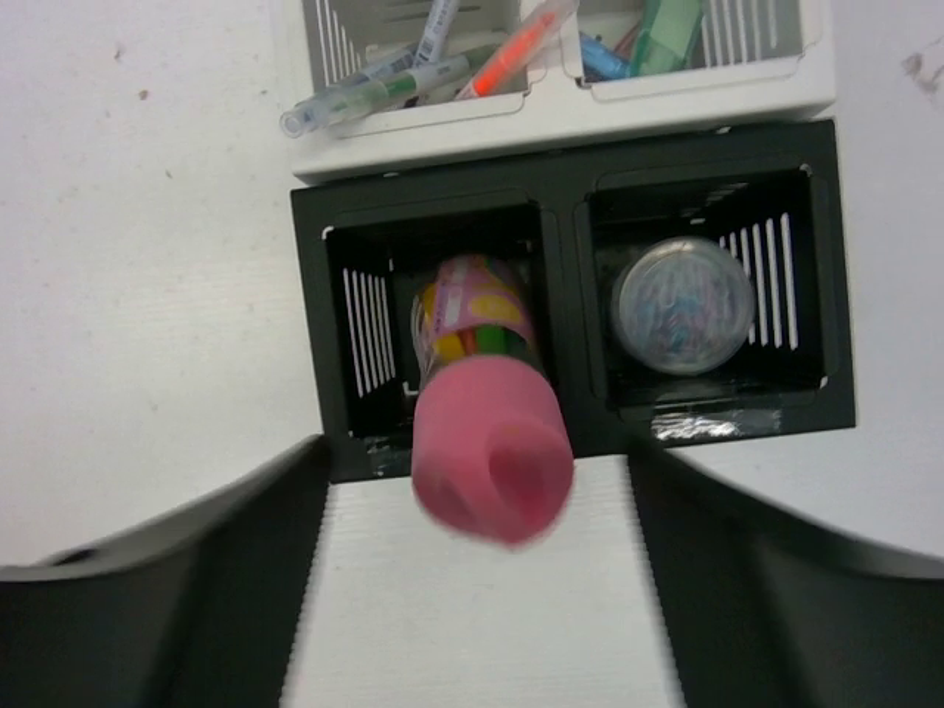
Prompt: Which is closer to the manipulator's fingertips, the small round grey-blue pot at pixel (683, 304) or the black container at pixel (561, 167)?
Response: The black container is nearest.

Prompt: how much further does the gripper need to advance to be level with the white container at pixel (561, 117)
(Unit: inches)
Response: 4 inches from the fingertips.

Prompt: Give the straight-line distance between the orange pen and the tool tip. (Unit: inches)
Response: The gap is 5 inches.

Prompt: Relative to the gripper, how far over to the left or right is the white container at pixel (561, 117)? (Unit: inches)
Response: 1 inch to the right or so.

